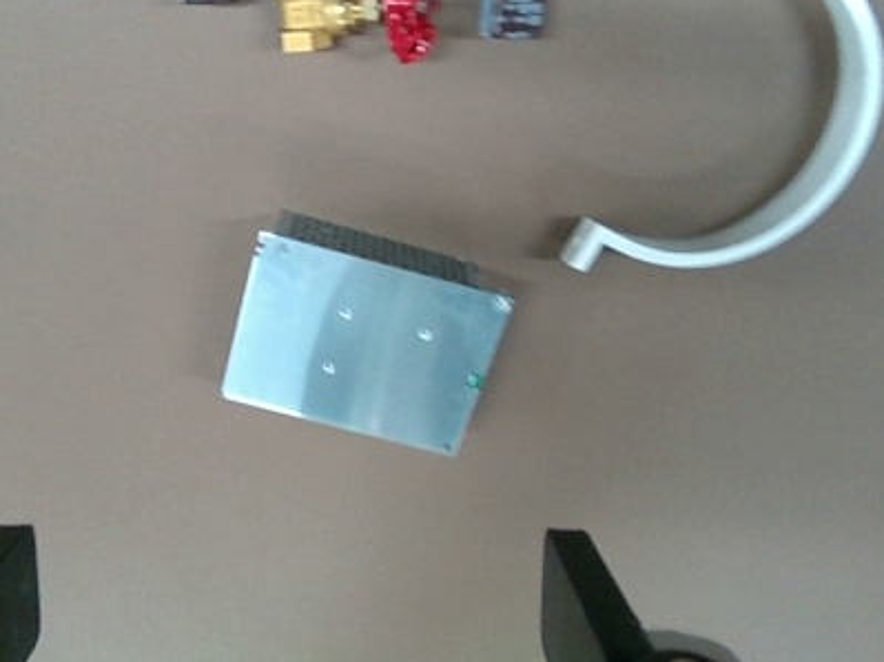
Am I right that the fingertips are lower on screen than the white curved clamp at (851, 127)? yes
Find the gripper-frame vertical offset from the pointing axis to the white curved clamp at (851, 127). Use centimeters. 10.0 centimeters up
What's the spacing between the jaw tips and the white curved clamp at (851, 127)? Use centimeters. 37.0 centimeters
